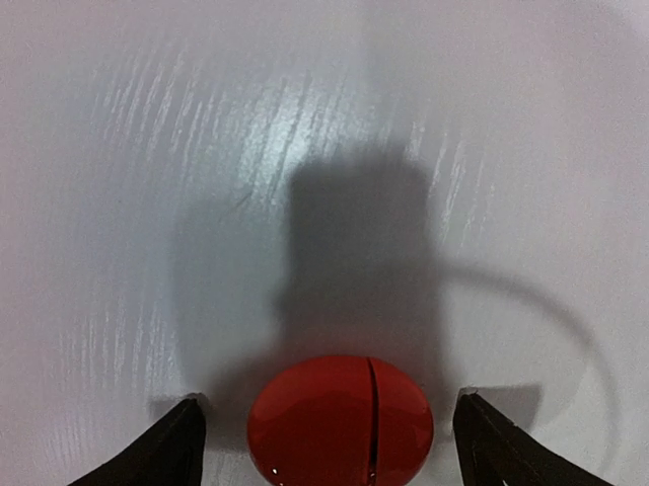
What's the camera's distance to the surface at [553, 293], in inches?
It's roughly 4 inches from the lens.
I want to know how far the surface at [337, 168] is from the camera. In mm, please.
Close to 84 millimetres.
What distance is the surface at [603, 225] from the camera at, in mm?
Roughly 87 millimetres from the viewpoint.
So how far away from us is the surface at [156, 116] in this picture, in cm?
Its depth is about 8 centimetres.
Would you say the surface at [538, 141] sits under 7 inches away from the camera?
Yep
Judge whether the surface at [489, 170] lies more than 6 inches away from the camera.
Nope
